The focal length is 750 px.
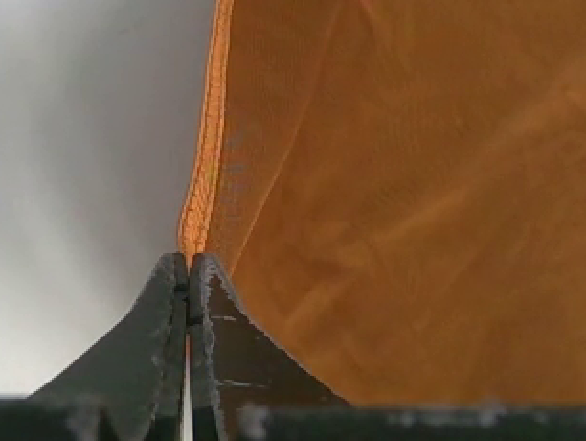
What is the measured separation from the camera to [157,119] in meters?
0.274

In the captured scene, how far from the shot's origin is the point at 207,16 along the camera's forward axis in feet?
0.918

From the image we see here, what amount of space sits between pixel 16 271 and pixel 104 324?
0.039 m

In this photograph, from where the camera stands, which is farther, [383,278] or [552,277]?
[552,277]

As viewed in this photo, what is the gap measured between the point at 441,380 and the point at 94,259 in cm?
18.0

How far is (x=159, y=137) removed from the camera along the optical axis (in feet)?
0.901

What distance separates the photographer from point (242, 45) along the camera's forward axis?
287 mm

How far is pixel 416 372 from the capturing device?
354 mm

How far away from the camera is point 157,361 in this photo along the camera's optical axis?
9.0 cm

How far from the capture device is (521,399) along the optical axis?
390mm

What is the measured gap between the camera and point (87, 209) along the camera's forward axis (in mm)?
263

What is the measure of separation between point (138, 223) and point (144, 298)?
0.532 feet

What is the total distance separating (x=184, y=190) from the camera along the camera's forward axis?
0.925 ft

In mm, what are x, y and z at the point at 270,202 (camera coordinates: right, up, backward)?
(-10, 8, -308)

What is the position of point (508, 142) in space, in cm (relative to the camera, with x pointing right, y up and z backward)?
(10.3, 3.8, -37.6)

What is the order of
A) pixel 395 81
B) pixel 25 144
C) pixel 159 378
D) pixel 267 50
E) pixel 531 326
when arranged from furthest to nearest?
pixel 531 326 → pixel 395 81 → pixel 267 50 → pixel 25 144 → pixel 159 378

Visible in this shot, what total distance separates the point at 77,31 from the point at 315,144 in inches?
4.41

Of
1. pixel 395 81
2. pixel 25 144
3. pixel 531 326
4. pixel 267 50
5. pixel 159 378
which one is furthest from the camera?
pixel 531 326

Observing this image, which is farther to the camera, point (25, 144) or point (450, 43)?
point (450, 43)

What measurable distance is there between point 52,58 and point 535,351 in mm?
275

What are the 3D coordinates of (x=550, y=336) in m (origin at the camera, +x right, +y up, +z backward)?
(0.128, -0.058, -0.398)

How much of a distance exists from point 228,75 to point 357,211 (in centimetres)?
9.0

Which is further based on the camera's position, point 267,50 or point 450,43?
point 450,43
